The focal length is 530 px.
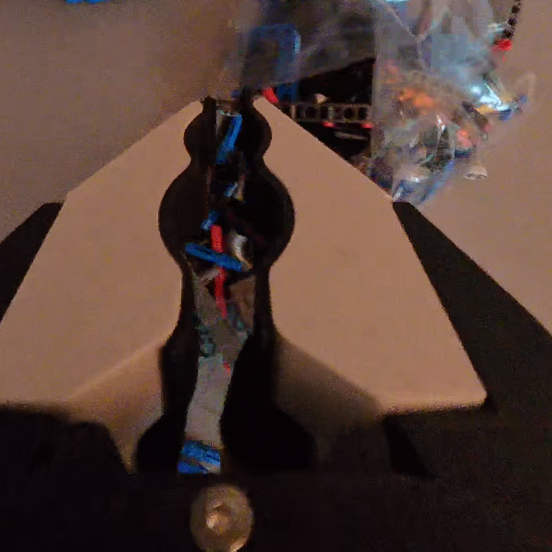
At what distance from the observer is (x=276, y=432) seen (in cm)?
22.2

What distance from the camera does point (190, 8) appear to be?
23.3cm

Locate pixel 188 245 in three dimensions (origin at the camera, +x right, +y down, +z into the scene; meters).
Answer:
(-0.037, -0.014, 0.213)

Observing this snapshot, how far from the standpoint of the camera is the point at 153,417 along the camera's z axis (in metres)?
0.08

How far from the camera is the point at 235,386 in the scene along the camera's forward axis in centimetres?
22.1

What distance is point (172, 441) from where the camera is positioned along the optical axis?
21.5cm

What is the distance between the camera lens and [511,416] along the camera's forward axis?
7.1 cm

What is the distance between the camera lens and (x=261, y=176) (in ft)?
0.33

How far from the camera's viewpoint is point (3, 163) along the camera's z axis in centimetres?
20.7

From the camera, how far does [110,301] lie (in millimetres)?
77

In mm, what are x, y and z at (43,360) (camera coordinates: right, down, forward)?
(-30, 10, 69)
